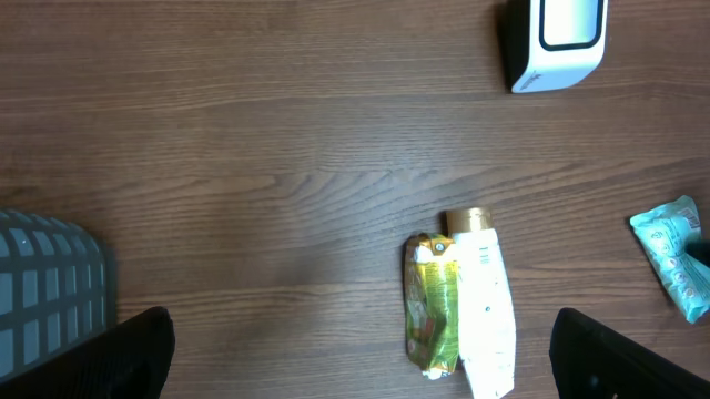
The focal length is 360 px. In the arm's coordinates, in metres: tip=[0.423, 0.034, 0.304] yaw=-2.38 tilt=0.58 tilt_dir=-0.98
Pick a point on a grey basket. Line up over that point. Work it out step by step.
Grey basket: at (58, 266)
Where the gripper would land: (324, 261)
Offset right in the image ≈ -0.213 m
Offset up in the image ≈ 0.000 m
Image right, in the arm's axes = (cos(yaw), sin(yaw)) = (cos(-2.38), sin(-2.38)) = (-0.724, -0.690)
Image up, in the arm's axes = (-sin(yaw), cos(yaw)) = (0.690, -0.724)
Move = offset right × image right + offset up × image up = -0.213 × (-0.724, -0.690) + 0.000 × (0.690, -0.724) = (0.154, 0.147) m
New position = tip + move = (0.423, 0.034) + (0.154, 0.147) = (0.577, 0.181) m
Length of the move = √(0.154² + 0.147²) = 0.213 m
Lined up already (within 0.02 m)? 0.213 ≥ 0.02, so no
